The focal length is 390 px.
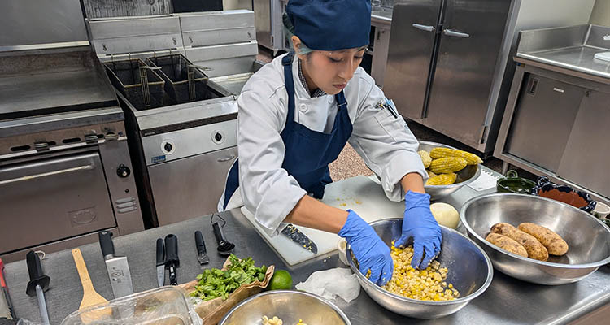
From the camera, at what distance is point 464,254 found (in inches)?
42.7

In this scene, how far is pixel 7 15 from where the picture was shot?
2227mm

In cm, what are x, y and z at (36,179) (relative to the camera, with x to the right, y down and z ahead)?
(-132, 9, 193)

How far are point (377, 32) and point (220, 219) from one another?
11.6 ft

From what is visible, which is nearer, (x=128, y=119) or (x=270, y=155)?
(x=270, y=155)

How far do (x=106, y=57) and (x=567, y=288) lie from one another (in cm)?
258

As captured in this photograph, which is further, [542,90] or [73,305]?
[542,90]

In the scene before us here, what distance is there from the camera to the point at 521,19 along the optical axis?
2.95 m

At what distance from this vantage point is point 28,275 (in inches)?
42.9

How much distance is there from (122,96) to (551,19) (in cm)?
322

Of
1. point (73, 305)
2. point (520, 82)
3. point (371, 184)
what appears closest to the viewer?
point (73, 305)

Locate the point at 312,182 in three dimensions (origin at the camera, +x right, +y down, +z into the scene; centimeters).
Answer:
(3, 8, 149)

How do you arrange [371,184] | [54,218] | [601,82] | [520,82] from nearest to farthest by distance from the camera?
[371,184] < [54,218] < [601,82] < [520,82]

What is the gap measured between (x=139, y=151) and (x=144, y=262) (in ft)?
3.77

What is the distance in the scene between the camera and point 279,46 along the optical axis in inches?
242

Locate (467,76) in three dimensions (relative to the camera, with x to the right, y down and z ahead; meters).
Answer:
(1.38, -0.73, 3.34)

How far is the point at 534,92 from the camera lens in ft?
9.76

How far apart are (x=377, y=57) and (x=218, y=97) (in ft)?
8.52

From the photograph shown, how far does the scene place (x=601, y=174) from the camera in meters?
2.71

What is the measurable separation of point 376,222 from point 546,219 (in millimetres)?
563

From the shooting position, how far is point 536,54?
2.96m

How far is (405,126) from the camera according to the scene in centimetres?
144
